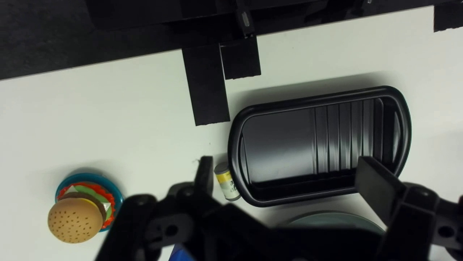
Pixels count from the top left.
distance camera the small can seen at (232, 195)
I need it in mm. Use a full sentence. The range from the camera to the small can seen at (232, 195) is 383mm.
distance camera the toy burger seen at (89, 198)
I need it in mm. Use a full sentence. The range from the camera to the toy burger seen at (89, 198) is 354mm.
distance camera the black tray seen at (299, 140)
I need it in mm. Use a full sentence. The range from the camera to the black tray seen at (299, 140) is 390mm.
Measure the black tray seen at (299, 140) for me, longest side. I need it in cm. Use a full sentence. Based on the photo, the length of the black tray seen at (299, 140) is estimated at 25.4cm.
